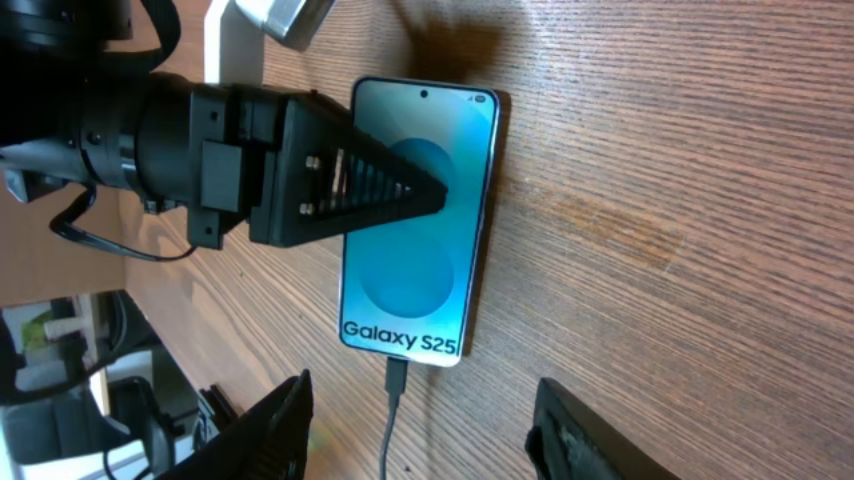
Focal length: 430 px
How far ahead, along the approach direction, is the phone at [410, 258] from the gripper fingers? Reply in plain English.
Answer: The forward offset of the phone at [410, 258] from the gripper's fingertips along the gripper's pointing direction is 5.0 in.
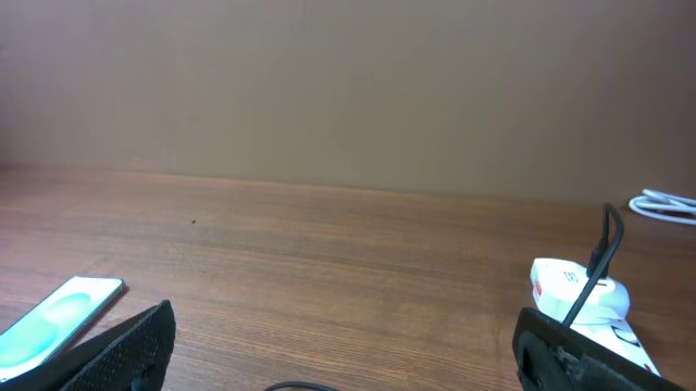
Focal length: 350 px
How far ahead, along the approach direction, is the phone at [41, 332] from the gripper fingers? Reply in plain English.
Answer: The forward offset of the phone at [41, 332] from the gripper's fingertips along the gripper's pointing direction is 6.8 in.
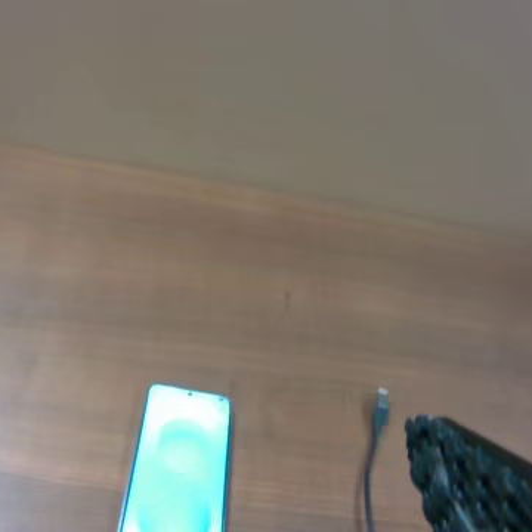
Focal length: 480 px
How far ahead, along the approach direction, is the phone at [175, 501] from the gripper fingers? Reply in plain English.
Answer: The forward offset of the phone at [175, 501] from the gripper's fingertips along the gripper's pointing direction is 6.1 in.
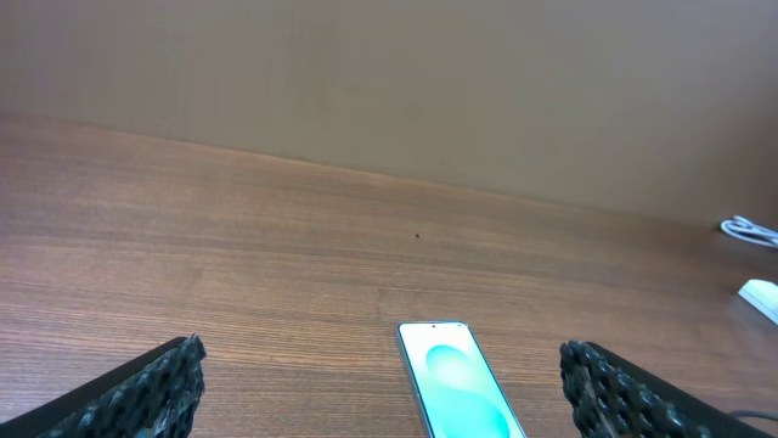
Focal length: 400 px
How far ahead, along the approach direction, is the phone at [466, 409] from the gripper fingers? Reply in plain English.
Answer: The forward offset of the phone at [466, 409] from the gripper's fingertips along the gripper's pointing direction is 4.9 in.
